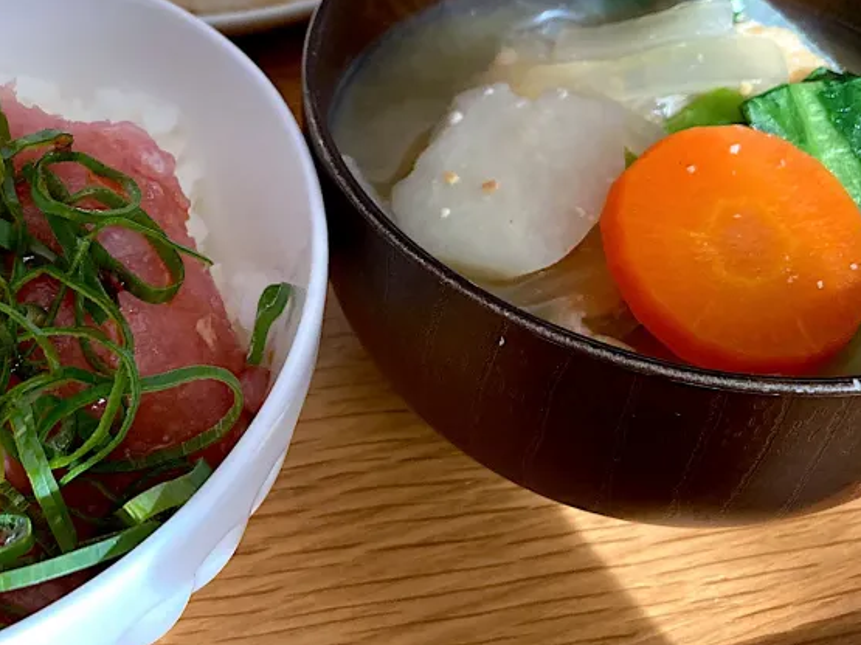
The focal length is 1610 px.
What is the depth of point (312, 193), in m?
0.217
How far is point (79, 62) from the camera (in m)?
0.262
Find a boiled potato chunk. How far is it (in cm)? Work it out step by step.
Pixel: (517, 179)
Opposite edges: (405, 231), (638, 117)
Span in pixels = sqrt((638 - 405)**2 + (231 - 117)**2) = 259 px
Physical span ~ 3.7 cm
Distance = focal length * physical span / span in pixels = 1610 * 3.7 / 259 = 23.0 cm
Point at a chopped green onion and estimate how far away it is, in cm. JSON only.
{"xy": [62, 563], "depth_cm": 18.5}
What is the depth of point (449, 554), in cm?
22.3
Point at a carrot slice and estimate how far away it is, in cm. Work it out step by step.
Pixel: (739, 250)
Opposite edges: (618, 179), (860, 321)
Span in pixels = sqrt((860 - 618)**2 + (321 - 179)**2) = 281 px
Physical span ~ 3.8 cm
Distance = focal length * physical span / span in pixels = 1610 * 3.8 / 281 = 21.8 cm
